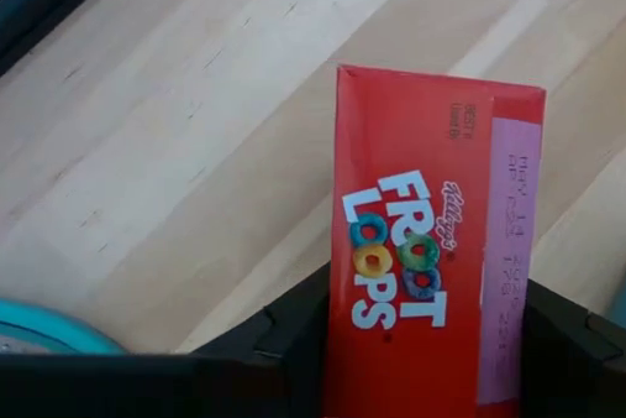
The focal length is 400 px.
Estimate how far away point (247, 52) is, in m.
0.192
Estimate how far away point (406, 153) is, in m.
0.075
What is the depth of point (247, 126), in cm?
19.2
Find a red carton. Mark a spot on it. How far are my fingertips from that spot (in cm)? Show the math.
Where the fingertips would meet: pixel (411, 277), depth ≈ 11.0 cm
Red carton: pixel (437, 134), depth ≈ 7.5 cm
Ahead = object depth − fingertip depth = 7.5 − 11.0 = -3.5 cm
Right of the fingertips ≈ 0.2 cm
Down from the fingertips ≈ -3.3 cm
Straight-line distance = √(ahead² + right² + down²) = √((-3.5)² + 0.2² + (-3.3)²) = 4.8 cm
